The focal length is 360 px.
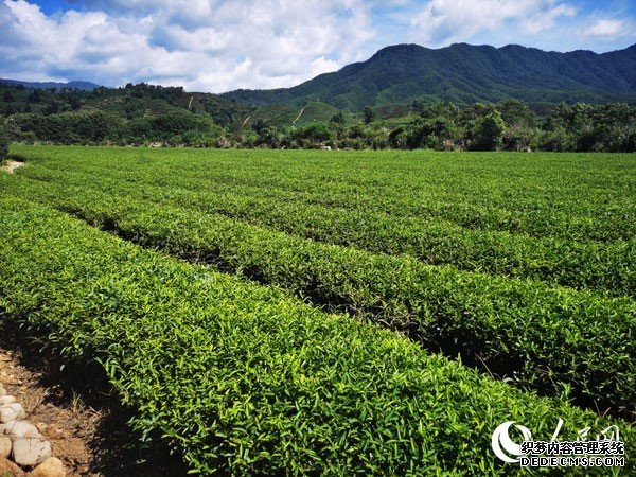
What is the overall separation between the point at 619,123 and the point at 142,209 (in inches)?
2626

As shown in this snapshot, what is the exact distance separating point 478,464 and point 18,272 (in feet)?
23.9

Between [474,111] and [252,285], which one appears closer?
[252,285]

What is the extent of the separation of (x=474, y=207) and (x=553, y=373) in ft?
31.2

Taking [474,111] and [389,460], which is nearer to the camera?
[389,460]

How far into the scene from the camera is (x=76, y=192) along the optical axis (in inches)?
586

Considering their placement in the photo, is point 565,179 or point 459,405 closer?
point 459,405

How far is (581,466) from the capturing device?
242 cm

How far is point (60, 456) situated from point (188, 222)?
6.69 metres

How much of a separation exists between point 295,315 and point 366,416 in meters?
1.82

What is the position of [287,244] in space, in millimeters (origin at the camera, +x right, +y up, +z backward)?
(-647, -125, -7797)

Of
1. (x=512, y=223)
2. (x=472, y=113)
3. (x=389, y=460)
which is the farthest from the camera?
(x=472, y=113)

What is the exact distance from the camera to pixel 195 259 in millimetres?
8578

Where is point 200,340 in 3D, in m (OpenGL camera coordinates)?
(-1.22, -1.06, -3.78)

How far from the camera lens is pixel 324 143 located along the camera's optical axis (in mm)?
73375

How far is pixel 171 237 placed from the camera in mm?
9359

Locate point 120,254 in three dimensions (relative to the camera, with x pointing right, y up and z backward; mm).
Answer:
(-3611, -300, -6648)

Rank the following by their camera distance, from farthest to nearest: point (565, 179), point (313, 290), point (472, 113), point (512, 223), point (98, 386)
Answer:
1. point (472, 113)
2. point (565, 179)
3. point (512, 223)
4. point (313, 290)
5. point (98, 386)

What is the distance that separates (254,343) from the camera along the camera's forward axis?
363 centimetres

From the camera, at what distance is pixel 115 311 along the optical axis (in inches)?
182

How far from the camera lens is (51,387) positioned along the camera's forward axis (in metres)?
5.01

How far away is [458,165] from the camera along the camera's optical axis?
30250mm

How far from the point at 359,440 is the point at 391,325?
3029mm
